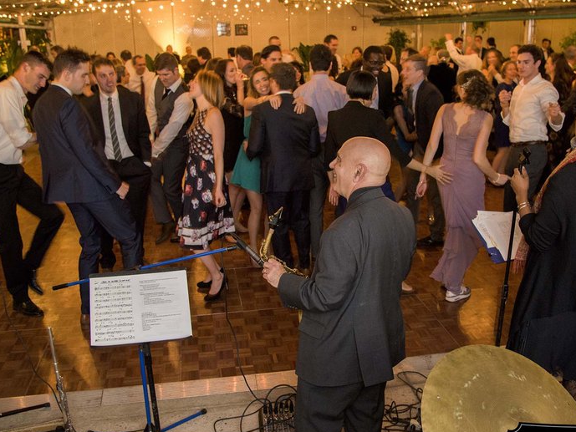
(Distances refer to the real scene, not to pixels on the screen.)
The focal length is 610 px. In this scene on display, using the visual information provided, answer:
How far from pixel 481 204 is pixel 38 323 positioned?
11.1ft

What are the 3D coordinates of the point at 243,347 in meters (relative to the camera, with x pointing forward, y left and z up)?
(4.07, 0.30, -0.88)

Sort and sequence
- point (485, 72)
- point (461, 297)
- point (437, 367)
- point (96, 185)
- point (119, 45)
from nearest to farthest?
point (437, 367) < point (96, 185) < point (461, 297) < point (485, 72) < point (119, 45)

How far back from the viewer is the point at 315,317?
235cm

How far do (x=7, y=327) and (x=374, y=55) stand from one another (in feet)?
14.8

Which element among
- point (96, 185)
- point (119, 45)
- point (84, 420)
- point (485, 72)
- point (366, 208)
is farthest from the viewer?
point (119, 45)

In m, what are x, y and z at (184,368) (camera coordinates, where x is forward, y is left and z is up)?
(3.82, 0.66, -0.97)

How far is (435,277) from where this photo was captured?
15.7 ft

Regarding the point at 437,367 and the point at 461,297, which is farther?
the point at 461,297

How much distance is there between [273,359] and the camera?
3.92 metres

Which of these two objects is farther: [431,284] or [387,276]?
[431,284]

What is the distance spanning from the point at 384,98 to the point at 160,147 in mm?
3008

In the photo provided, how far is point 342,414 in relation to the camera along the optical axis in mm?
2448

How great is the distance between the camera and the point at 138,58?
31.9ft

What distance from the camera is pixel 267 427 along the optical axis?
306cm

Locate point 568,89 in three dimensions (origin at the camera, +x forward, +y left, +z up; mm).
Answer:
(6505, -2954, 1330)

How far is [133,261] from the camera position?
14.0 feet

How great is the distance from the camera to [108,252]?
5.20 metres

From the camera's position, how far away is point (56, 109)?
371 centimetres

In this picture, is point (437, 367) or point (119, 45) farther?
point (119, 45)

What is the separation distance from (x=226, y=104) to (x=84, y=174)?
2138 millimetres

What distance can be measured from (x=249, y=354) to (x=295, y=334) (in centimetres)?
43

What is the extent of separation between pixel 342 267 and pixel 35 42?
20.6 m
